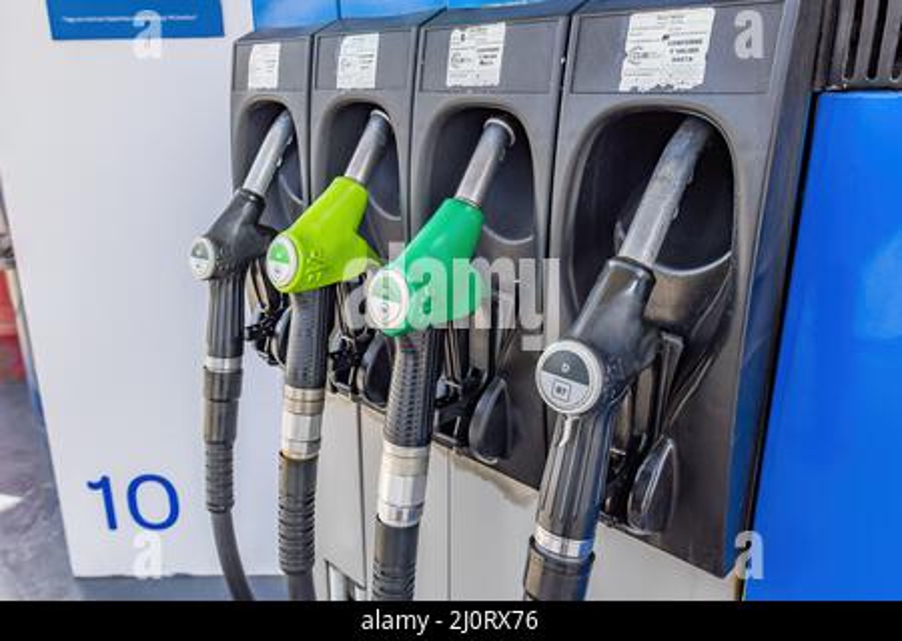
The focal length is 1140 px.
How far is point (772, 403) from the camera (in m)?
1.281
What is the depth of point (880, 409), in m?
1.216
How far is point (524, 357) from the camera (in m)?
1.402
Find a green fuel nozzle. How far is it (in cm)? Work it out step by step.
Position in the image: (441, 251)
Edge pixels: (395, 335), (510, 125)
Size in the image = sqrt((510 - 395)^2 + (335 - 125)^2) = 239 px
Physical size: about 28.0 cm
Depth = focal length * physical size / size in the image = 1140 * 28.0 / 239 = 133.6 cm
